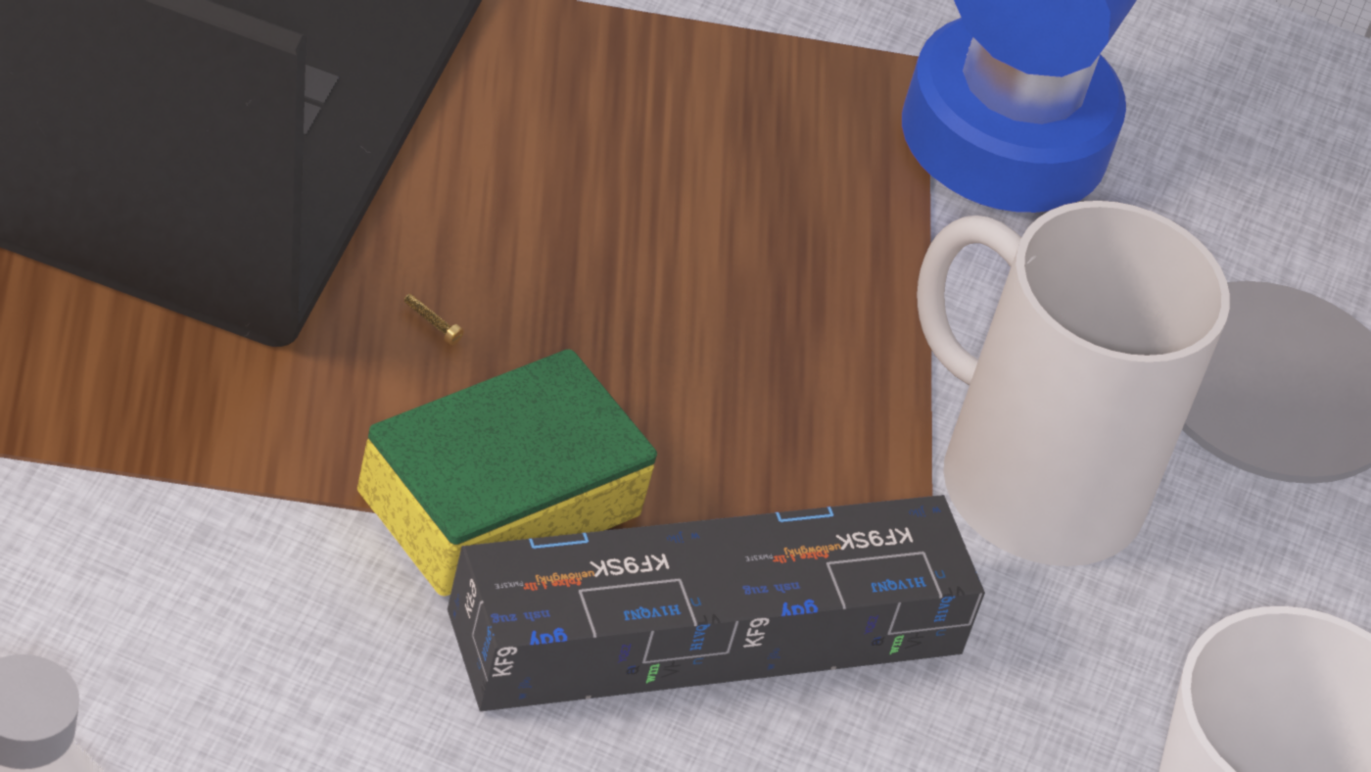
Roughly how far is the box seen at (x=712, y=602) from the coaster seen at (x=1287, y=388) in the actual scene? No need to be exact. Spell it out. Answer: twenty-nine centimetres
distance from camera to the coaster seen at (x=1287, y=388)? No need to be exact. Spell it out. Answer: one hundred sixty-four centimetres
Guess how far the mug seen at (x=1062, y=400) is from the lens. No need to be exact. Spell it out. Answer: one hundred fifty centimetres
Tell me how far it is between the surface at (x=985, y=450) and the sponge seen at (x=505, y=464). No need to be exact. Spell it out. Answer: eighteen centimetres
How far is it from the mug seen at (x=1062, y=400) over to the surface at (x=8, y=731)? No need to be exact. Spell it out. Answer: forty-six centimetres
